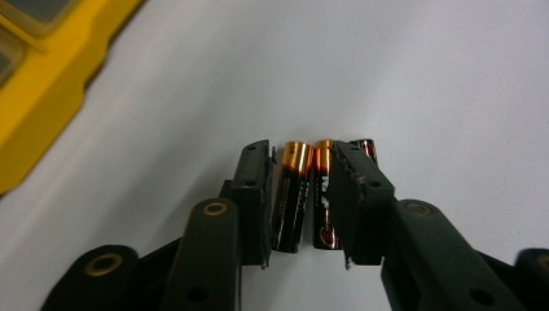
**Question:** How long is the small dark battery located at (289, 211) please? Answer in cm.
**Answer:** Probably 4.8 centimetres.

**Question:** Depth to the AA battery located at (325, 236), please. Answer in cm.
**Answer:** Depth: 12.6 centimetres.

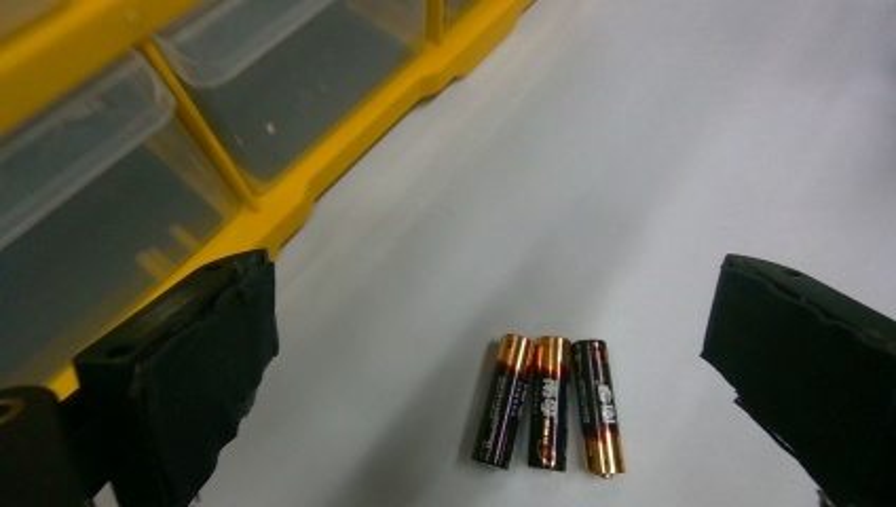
**Question:** How long is the AA battery located at (588, 349) please? Answer in cm.
**Answer:** Probably 4.8 centimetres.

**Question:** Depth to the small dark battery located at (495, 436), please. Answer in cm.
**Answer:** Depth: 16.6 centimetres.

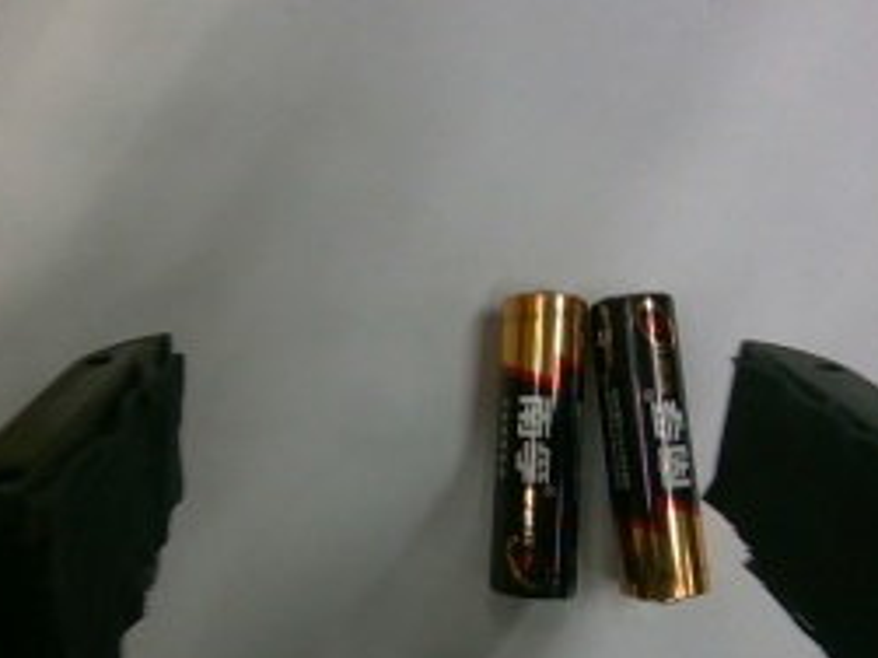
**Question:** How long is the battery located at (543, 341) please? Answer in cm.
**Answer:** Probably 4.9 centimetres.

**Question:** Depth to the battery located at (543, 341), please. Answer in cm.
**Answer:** Depth: 12.3 centimetres.

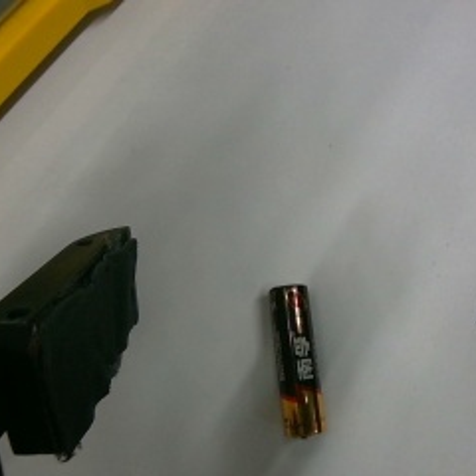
**Question:** Depth to the battery located at (298, 383), please. Answer in cm.
**Answer:** Depth: 13.9 centimetres.

